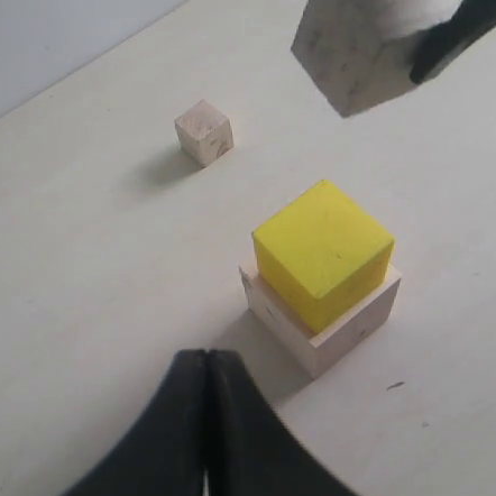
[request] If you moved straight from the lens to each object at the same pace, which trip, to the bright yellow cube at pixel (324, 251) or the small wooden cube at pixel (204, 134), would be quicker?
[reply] The bright yellow cube
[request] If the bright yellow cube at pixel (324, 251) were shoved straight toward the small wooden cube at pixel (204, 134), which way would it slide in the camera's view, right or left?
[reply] Left
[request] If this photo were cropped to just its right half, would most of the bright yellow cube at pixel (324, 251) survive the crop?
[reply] Yes
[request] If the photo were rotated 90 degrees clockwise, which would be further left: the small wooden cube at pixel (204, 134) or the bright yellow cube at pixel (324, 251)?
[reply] The bright yellow cube
